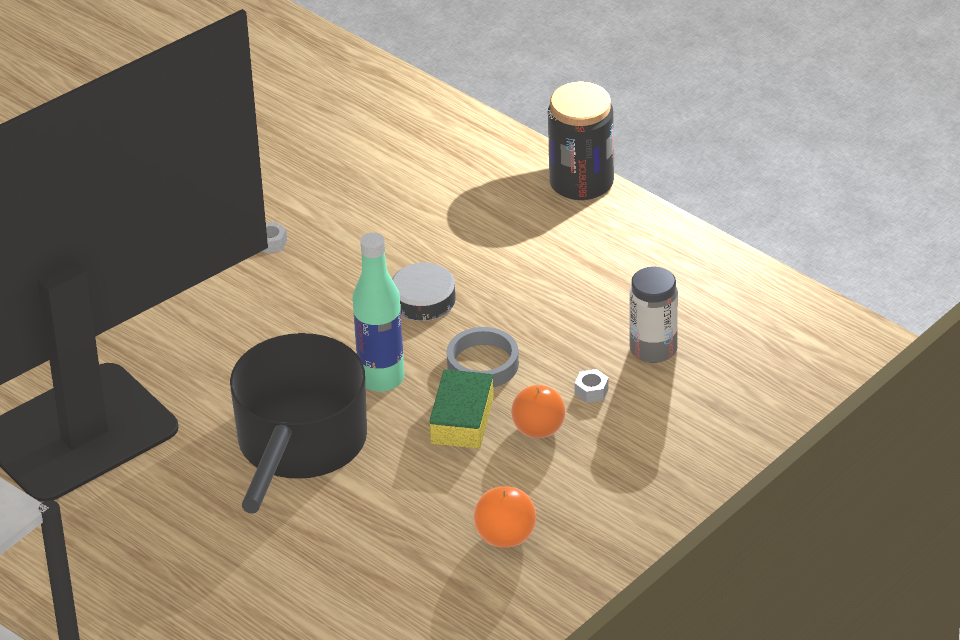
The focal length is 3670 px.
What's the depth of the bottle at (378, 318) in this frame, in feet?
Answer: 15.2
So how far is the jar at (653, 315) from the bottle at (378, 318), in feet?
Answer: 1.2
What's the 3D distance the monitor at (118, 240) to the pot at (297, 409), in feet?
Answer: 1.1
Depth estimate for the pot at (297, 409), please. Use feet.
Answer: 15.4
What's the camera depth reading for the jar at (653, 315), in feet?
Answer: 15.3
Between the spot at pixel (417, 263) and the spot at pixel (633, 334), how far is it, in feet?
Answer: 1.1
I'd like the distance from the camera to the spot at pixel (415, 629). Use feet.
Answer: 14.4
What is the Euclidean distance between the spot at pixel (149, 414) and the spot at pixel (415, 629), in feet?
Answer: 1.7
